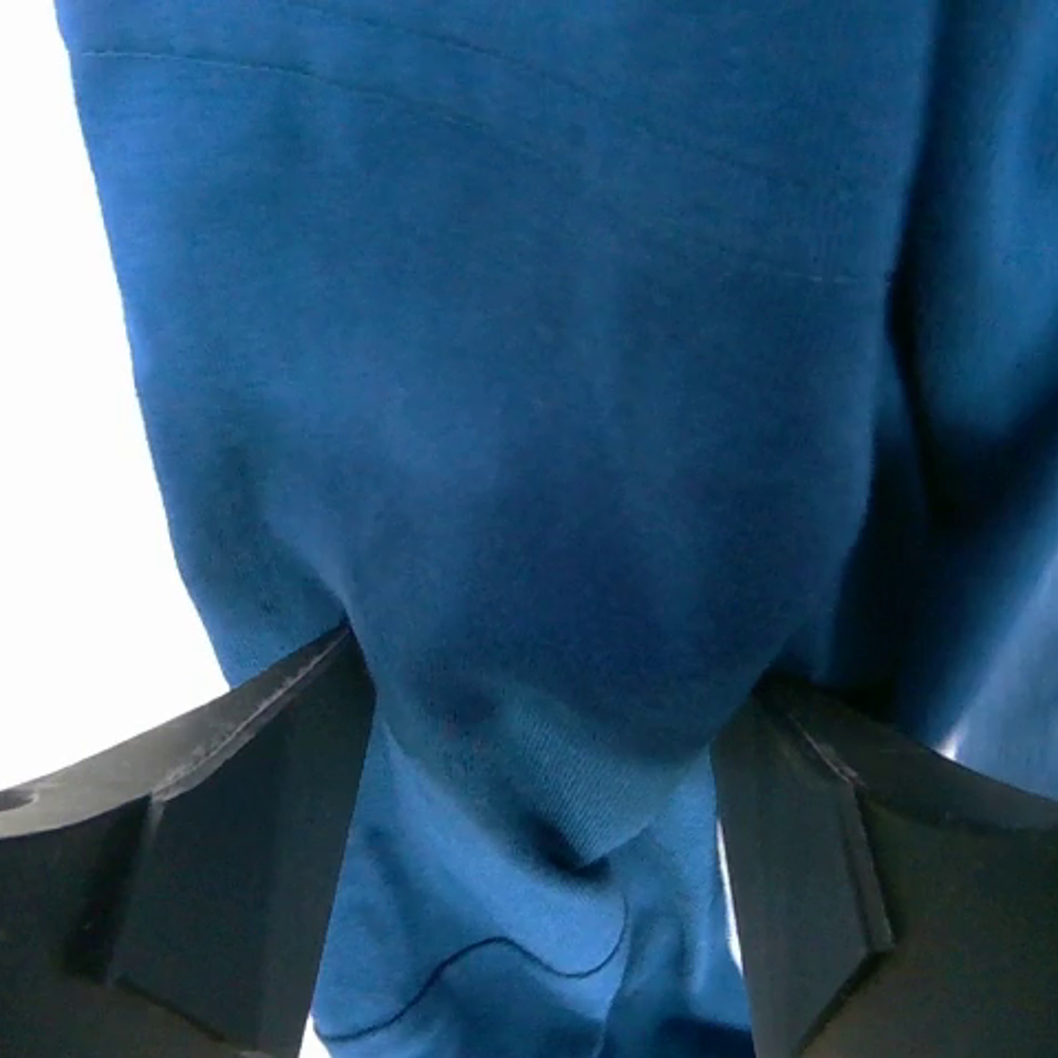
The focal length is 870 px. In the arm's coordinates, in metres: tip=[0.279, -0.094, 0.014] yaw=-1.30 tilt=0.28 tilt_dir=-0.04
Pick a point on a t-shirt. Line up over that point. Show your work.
T-shirt: at (534, 441)
Where the gripper would land: (534, 640)
Offset right in the picture ≈ 0.000 m
Offset up in the picture ≈ 0.048 m
Picture right, in the arm's axes = (cos(yaw), sin(yaw)) = (cos(-1.30), sin(-1.30)) = (0.267, -0.964)
Picture up, in the arm's axes = (-sin(yaw), cos(yaw)) = (0.964, 0.267)
Move = offset right × picture right + offset up × picture up = 0.000 × (0.267, -0.964) + 0.048 × (0.964, 0.267) = (0.046, 0.013) m
Goal = tip + move = (0.279, -0.094) + (0.046, 0.013) = (0.325, -0.081) m
Length of the move = √(0.046² + 0.013²) = 0.048 m
Already lined up (within 0.02 m)? 0.048 ≥ 0.02, so no
